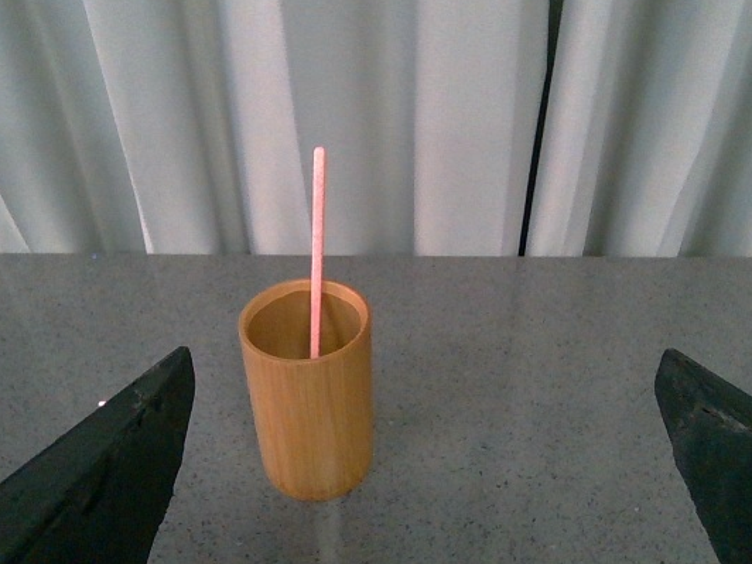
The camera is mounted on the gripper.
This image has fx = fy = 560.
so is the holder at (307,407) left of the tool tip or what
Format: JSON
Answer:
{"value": true}
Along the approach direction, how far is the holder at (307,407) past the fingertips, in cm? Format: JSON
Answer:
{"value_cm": 15.9}
